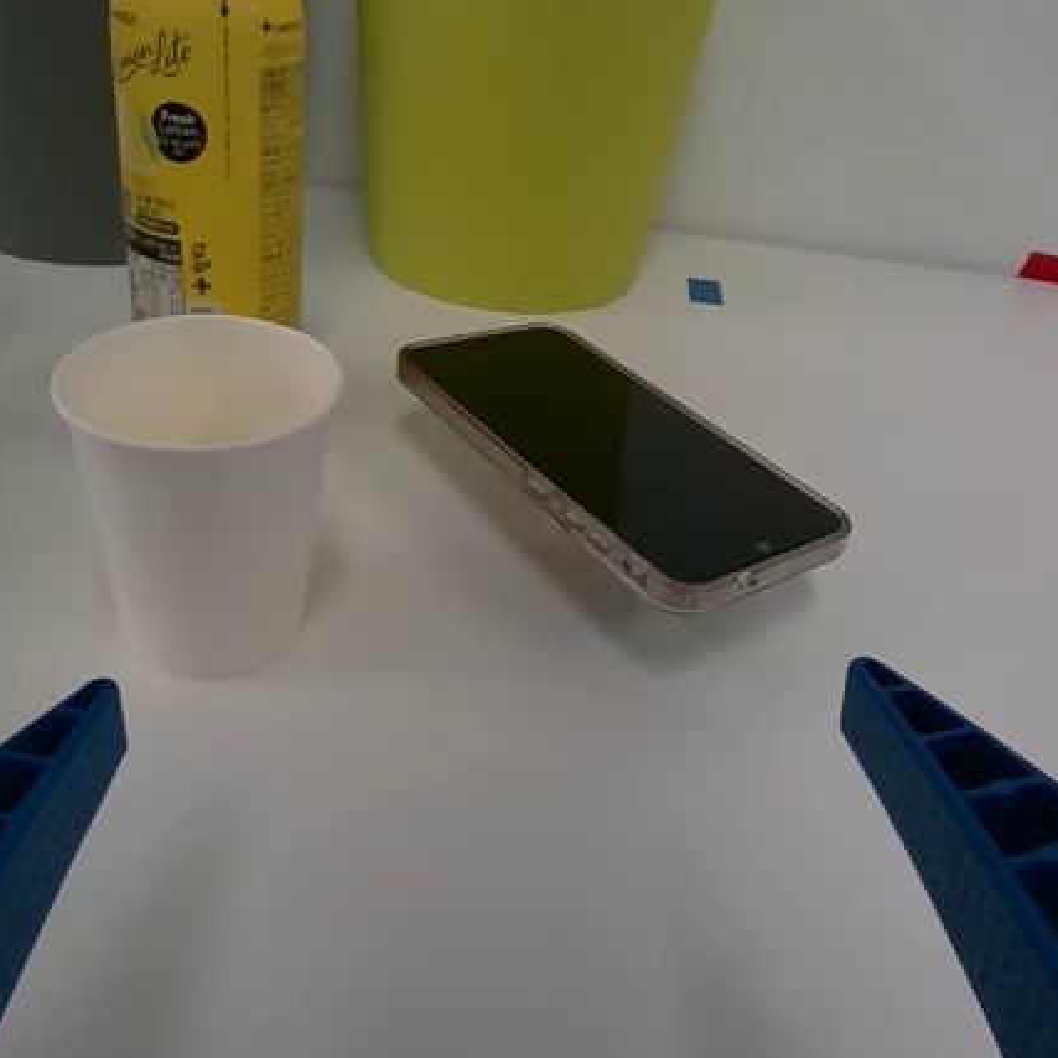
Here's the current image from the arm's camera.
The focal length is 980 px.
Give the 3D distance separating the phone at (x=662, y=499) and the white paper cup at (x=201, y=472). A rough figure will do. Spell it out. One hundred forty-four millimetres.
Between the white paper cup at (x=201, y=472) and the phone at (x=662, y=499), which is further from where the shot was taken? The phone.
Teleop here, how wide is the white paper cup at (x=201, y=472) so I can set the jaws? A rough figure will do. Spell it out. Fifty-nine millimetres.
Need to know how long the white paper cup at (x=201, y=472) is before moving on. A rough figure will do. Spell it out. Ninety-eight millimetres.
